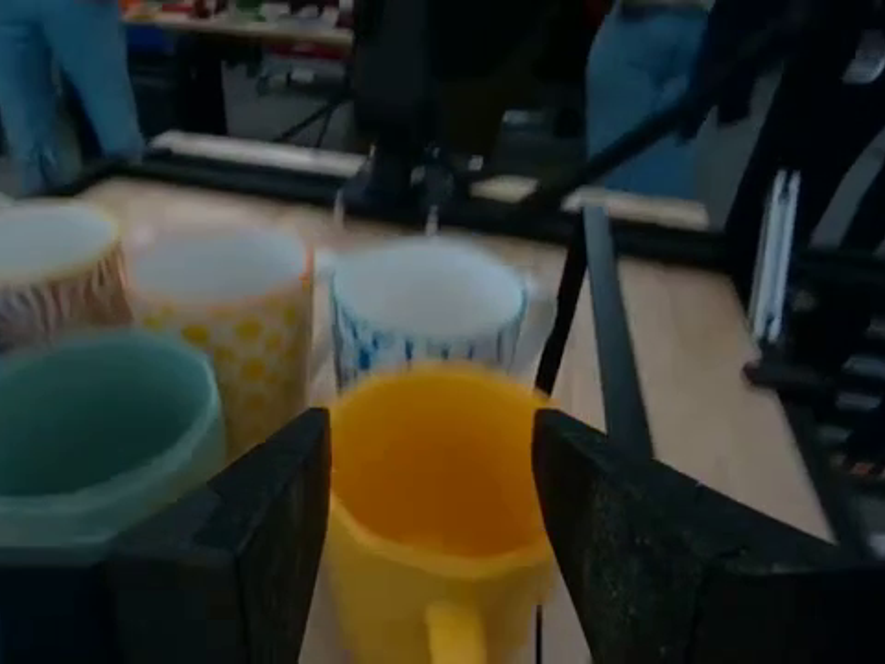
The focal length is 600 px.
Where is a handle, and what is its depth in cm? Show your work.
Position in the image: (450, 618)
Edges: (428, 632), (483, 632)
Span in pixels = 483 − 428 = 55 px
Physical span ≈ 1.4 cm
Distance from the camera = focal length × physical span / span in pixels = 600 × 1.4 / 55 = 15.3 cm
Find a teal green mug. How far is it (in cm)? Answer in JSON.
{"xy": [78, 441], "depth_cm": 24.4}
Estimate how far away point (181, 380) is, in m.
0.23
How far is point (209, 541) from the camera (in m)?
0.06
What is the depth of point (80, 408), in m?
0.24
